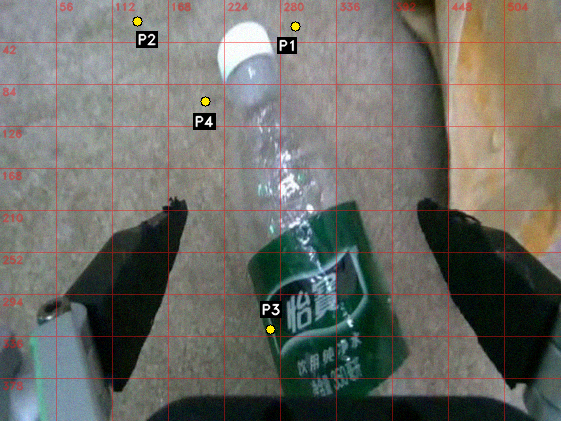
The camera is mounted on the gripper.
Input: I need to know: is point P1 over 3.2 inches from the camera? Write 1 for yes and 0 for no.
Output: 1
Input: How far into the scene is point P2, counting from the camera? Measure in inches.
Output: 7.4 inches.
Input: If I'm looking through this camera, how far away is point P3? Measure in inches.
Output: 4.7 inches.
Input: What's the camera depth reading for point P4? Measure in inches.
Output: 7.1 inches.
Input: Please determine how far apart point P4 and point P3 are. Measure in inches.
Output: 4.6 inches.
